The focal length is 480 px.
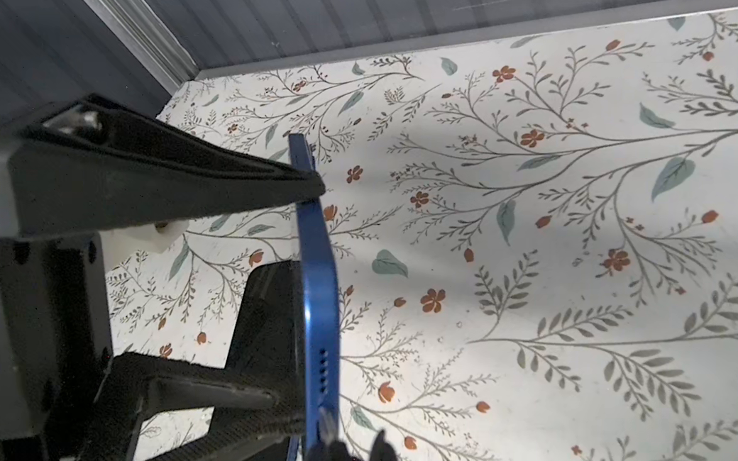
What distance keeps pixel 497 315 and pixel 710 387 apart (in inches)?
4.05

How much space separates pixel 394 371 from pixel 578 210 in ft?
0.480

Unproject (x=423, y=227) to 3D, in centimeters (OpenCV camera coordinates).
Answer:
(3.8, -0.3, 34.7)

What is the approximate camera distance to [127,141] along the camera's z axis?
137mm

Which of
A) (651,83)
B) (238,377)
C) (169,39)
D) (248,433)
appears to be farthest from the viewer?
(169,39)

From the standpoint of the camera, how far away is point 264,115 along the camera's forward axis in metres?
0.539

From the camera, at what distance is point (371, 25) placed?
52.6 cm

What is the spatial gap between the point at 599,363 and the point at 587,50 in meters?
0.232

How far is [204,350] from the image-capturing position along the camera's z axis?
0.382 m

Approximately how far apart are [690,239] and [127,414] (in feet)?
0.908

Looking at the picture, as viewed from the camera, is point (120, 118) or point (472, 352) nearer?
point (120, 118)

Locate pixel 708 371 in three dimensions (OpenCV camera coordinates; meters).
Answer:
(0.156, 0.060, 0.228)

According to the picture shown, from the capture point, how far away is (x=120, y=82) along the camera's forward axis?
684 mm

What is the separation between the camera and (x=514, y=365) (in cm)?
26.7

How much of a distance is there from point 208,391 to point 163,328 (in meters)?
0.274

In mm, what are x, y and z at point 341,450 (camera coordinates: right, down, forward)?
(-5, 39, 93)

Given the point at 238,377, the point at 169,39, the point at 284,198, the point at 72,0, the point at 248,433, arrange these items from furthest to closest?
the point at 169,39 → the point at 72,0 → the point at 238,377 → the point at 248,433 → the point at 284,198

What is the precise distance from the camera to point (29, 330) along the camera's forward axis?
4.35 inches

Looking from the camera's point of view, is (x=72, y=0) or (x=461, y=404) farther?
(x=72, y=0)

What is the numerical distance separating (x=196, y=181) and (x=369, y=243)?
253 mm

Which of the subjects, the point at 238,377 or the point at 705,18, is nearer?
the point at 238,377

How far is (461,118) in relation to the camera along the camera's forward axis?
39.0cm

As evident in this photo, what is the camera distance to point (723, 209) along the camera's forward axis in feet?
0.860
